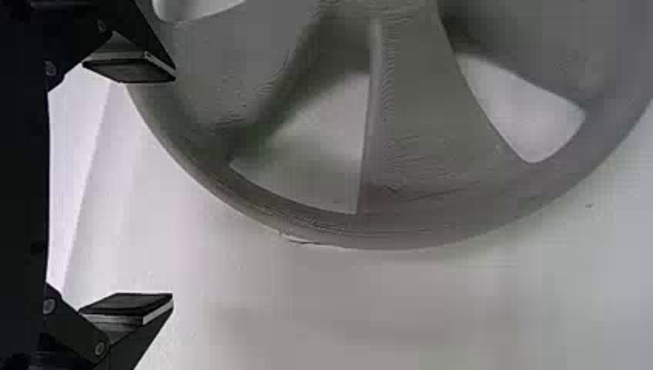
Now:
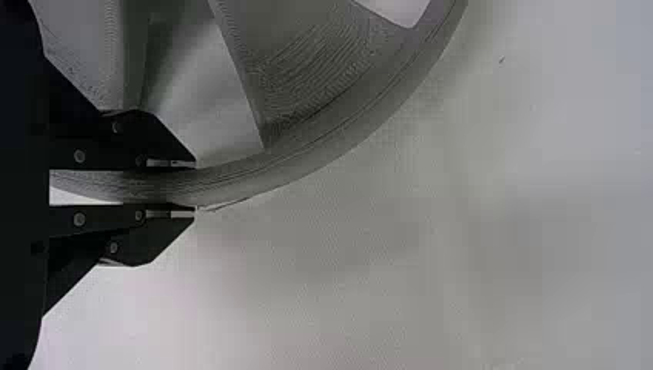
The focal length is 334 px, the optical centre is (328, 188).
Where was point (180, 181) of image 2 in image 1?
[290, 213]
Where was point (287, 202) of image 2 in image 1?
[352, 254]
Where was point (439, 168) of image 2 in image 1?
[498, 281]
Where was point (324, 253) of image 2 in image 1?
[367, 313]
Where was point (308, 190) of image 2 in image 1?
[375, 251]
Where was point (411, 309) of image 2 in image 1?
out of view
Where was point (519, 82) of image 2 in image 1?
[600, 234]
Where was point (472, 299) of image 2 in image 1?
out of view
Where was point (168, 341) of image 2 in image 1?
[199, 332]
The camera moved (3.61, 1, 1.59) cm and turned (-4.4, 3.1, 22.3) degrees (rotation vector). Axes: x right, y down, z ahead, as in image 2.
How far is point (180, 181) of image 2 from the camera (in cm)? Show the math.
Same point in image 1: (290, 213)
Lens distortion: small
With the camera's turn undone = (290, 213) rotated by (4.4, -3.1, -22.3) degrees = (280, 204)
Disparity in x = 280 − 180 = 100 px
Pixels from centre = 280 − 328 = -48 px
Depth = (focal length × move right − pixels from centre × move ahead) / disparity = (334 × 3.61 − (-48) × 1.59) / 100 = (1205.74 − (-76.32)) / 100 = 1282.06 / 100 = 12.8 cm
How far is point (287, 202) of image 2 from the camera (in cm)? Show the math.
Same point in image 1: (352, 254)
Lens distortion: small
With the camera's turn undone = (352, 254) rotated by (4.4, -3.1, -22.3) degrees = (352, 218)
Disparity in x = 352 − 287 = 65 px
Pixels from centre = 352 − 328 = 24 px
Depth = (focal length × move right − pixels from centre × move ahead) / disparity = (334 × 3.61 − 24 × 1.59) / 65 = (1205.74 − 38.16) / 65 = 1167.58 / 65 = 18.0 cm
